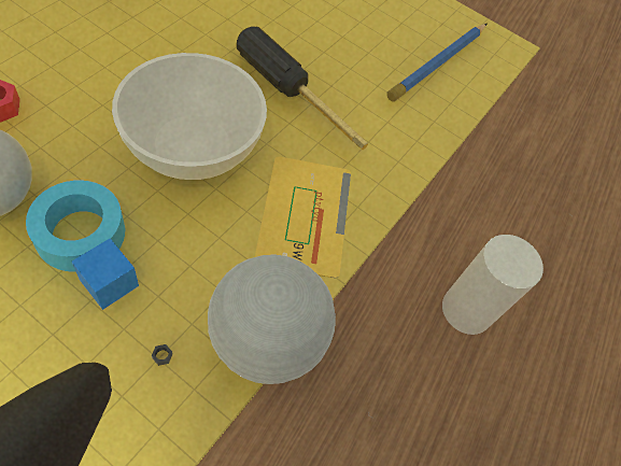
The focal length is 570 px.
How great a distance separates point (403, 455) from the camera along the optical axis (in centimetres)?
30.9

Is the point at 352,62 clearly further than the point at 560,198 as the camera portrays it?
Yes

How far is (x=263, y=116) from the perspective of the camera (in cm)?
36.1

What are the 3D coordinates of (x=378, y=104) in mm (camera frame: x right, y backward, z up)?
(52, -439, 99)

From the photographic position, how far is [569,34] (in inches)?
20.52

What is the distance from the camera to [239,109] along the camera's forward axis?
1.287ft

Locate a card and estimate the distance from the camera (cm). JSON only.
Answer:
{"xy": [306, 214], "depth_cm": 37.6}

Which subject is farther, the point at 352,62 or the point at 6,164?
the point at 352,62

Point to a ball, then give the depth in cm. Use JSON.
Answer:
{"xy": [271, 319], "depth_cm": 26.8}

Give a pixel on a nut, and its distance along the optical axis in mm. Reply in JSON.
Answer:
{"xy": [161, 349], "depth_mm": 315}

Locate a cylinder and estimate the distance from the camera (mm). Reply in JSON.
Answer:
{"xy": [492, 283], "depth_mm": 302}

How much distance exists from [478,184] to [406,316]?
124 millimetres

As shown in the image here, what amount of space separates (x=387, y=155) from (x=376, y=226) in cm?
6.3

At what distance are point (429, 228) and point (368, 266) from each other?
0.06 m

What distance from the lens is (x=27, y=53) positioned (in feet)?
1.36

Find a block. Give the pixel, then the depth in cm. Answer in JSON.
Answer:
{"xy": [106, 273], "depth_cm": 31.0}

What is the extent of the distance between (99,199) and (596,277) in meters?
0.33

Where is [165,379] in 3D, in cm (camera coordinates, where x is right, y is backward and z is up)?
(-7.8, -30.9, -7.9)

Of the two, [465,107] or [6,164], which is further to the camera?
[465,107]

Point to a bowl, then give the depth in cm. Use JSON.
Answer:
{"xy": [189, 114], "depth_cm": 40.0}

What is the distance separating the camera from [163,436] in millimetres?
295

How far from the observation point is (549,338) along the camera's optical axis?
35.8 cm

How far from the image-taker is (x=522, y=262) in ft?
1.00
